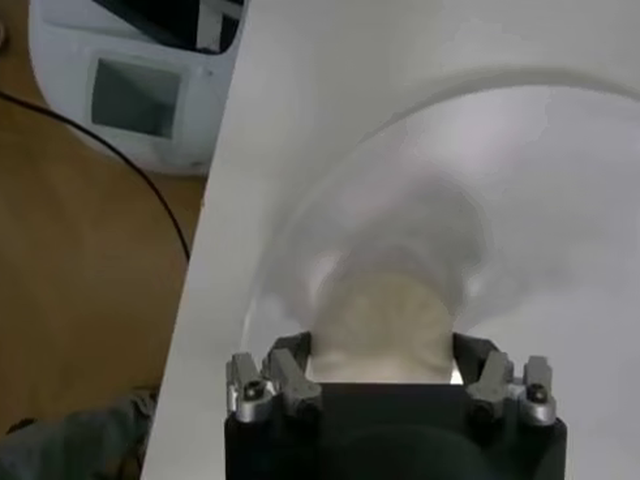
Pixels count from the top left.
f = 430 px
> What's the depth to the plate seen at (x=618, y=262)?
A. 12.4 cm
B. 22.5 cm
B
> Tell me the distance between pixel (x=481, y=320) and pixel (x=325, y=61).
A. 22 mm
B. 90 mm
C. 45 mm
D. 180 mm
D
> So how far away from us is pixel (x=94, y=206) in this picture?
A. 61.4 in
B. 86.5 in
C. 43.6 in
C
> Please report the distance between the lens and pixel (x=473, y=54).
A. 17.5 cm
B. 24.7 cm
B
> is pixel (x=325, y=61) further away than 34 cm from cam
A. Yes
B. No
B
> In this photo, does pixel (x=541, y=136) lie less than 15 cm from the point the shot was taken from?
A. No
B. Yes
A
